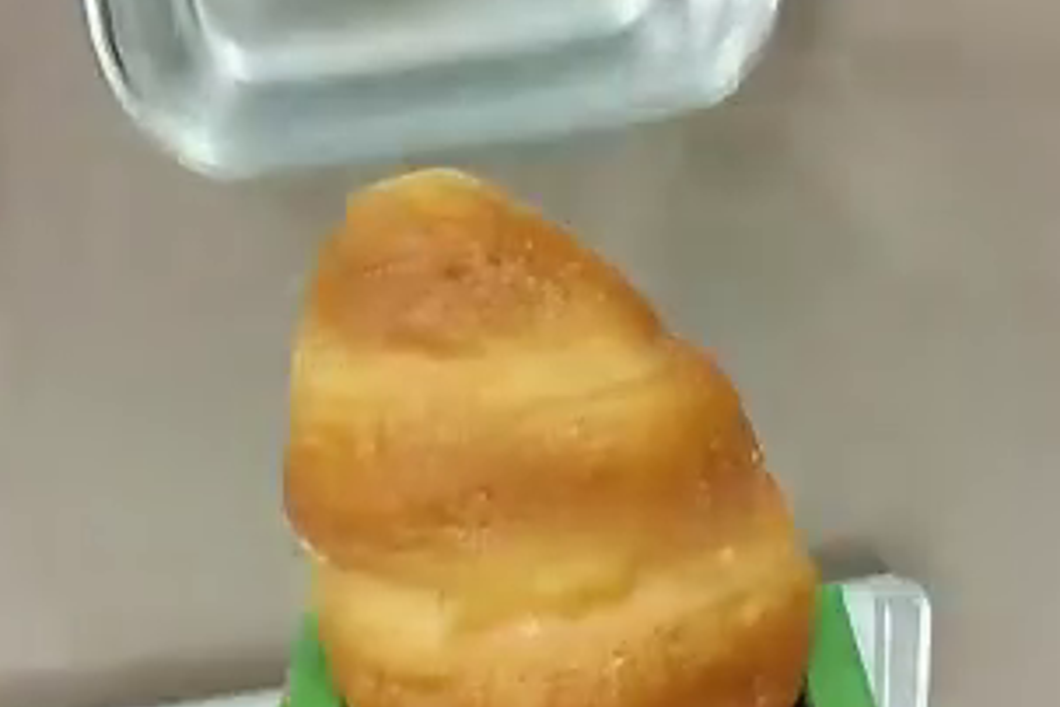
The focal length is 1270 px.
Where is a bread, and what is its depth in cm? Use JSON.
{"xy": [564, 589], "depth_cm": 10.7}
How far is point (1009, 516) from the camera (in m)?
0.339
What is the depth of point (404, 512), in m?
0.108
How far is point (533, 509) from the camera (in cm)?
10.8
